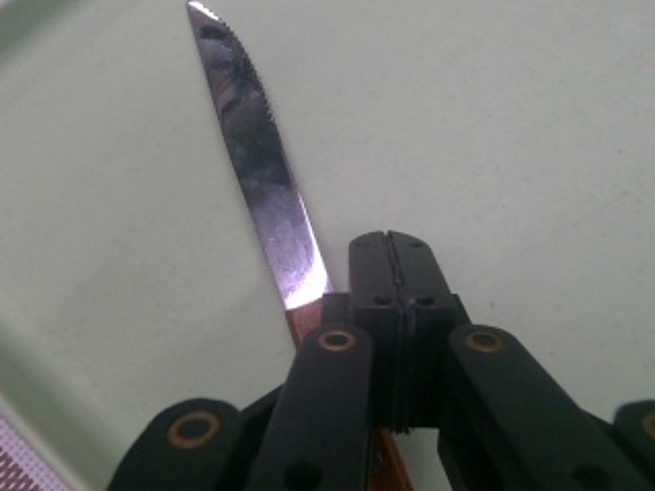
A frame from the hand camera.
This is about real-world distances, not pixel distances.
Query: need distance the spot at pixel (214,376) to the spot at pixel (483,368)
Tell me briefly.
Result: Straight line: 70 millimetres.
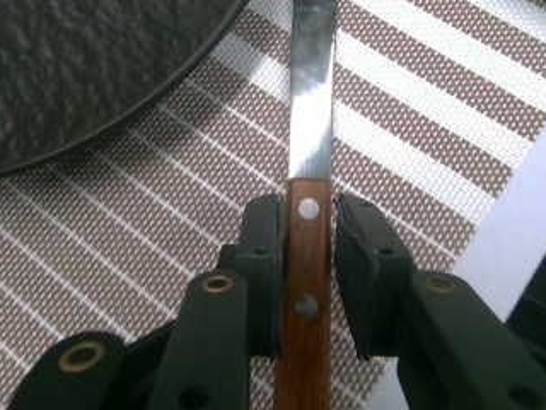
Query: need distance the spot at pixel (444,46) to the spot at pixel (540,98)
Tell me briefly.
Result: Straight line: 35 millimetres.
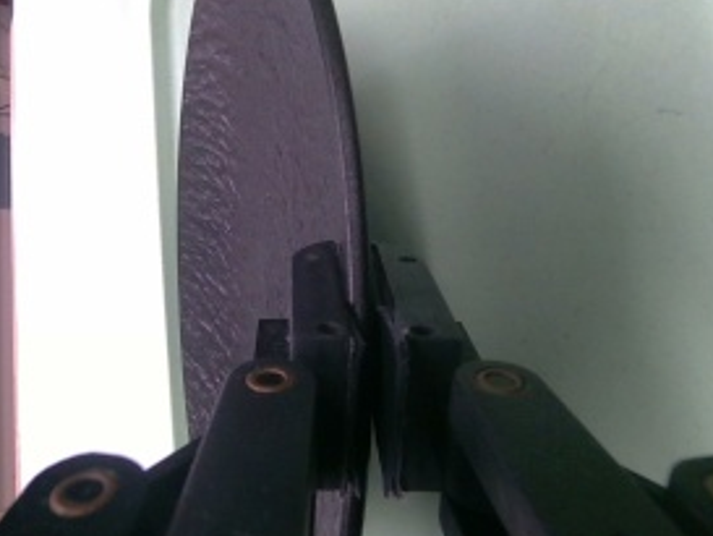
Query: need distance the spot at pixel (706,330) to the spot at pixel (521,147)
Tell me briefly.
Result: Straight line: 65 millimetres.
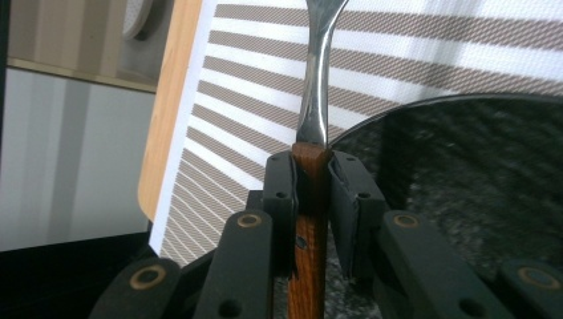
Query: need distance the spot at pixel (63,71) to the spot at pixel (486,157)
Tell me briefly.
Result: Straight line: 1291 millimetres.
